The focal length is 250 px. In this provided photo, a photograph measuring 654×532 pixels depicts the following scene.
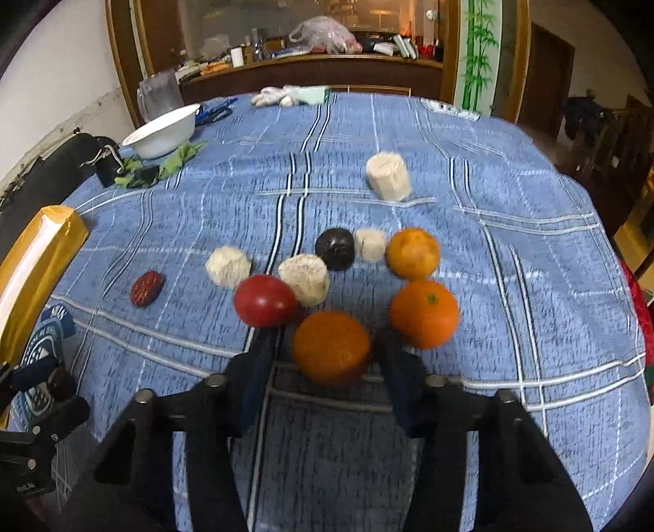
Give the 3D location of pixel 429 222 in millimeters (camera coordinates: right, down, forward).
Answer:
(79, -35, 175)

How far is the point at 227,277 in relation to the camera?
0.144 metres

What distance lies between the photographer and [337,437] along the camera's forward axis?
0.095 m

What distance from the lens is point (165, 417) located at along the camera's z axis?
60 millimetres

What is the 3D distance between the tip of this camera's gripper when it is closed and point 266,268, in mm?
62

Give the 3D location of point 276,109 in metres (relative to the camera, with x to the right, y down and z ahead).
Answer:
(-0.086, -0.290, 0.382)

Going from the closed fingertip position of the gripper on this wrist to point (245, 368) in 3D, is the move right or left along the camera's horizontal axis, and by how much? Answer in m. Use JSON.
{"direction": "left", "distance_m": 0.030}

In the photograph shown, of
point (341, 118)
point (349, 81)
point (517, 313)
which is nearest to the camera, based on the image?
point (517, 313)

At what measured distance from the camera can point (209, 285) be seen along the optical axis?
15.4cm

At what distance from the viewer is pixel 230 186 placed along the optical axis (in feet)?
0.736

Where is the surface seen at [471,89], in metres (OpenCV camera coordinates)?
(0.552, -0.678, 0.637)

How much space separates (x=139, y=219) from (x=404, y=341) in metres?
0.262

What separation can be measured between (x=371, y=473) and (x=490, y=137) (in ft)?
1.380

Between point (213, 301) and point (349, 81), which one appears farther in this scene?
point (349, 81)

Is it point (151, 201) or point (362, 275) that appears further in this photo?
point (151, 201)

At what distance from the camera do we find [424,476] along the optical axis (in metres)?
0.043

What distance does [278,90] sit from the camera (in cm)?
42.9

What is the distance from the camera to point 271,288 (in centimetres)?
11.9

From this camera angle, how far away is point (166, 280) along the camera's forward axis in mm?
158

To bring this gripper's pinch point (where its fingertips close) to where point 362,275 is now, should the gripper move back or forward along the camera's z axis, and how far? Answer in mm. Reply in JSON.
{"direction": "forward", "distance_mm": 23}

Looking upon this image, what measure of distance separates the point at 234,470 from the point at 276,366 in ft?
0.196

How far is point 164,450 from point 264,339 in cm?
6.5

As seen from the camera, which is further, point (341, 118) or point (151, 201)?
point (341, 118)

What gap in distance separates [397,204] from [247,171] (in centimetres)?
15.3

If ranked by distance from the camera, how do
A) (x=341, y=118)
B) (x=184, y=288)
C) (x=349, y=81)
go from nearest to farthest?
(x=184, y=288) < (x=341, y=118) < (x=349, y=81)

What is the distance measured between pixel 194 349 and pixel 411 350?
0.119 metres

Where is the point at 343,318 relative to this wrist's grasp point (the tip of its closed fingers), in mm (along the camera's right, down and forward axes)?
(7, -17, -26)
